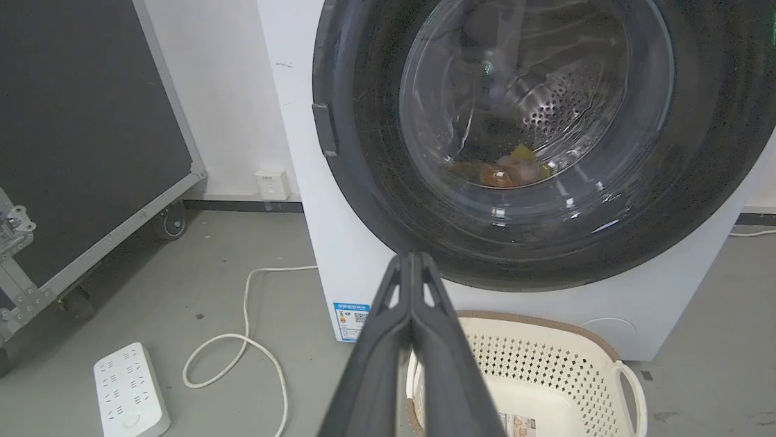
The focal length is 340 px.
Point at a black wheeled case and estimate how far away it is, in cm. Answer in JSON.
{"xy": [77, 152], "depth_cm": 71.5}
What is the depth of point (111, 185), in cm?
80.7
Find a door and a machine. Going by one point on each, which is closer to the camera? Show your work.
Door: at (369, 180), depth ≈ 43.8 cm
Machine: at (363, 277), depth ≈ 57.5 cm
Compare the depths: 43.8 < 57.5
Closer: door
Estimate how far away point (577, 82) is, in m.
0.395
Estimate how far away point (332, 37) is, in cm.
35.0
